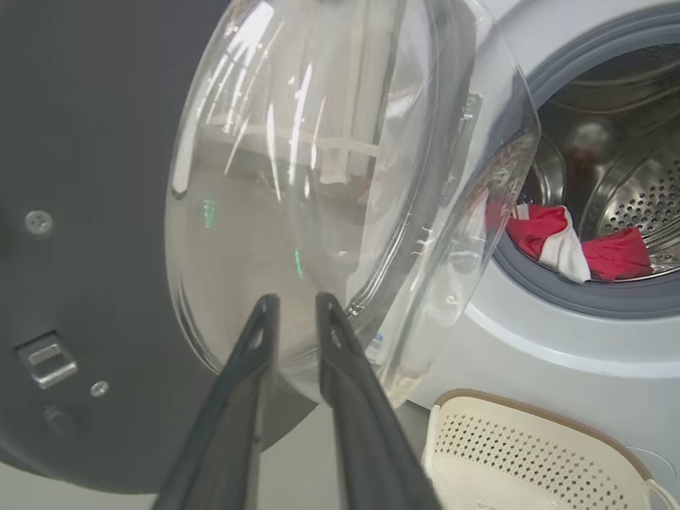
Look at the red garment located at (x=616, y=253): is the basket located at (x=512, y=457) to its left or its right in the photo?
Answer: left
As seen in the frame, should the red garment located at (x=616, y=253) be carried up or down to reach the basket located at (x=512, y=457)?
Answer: down
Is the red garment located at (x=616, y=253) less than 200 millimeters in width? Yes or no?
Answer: yes
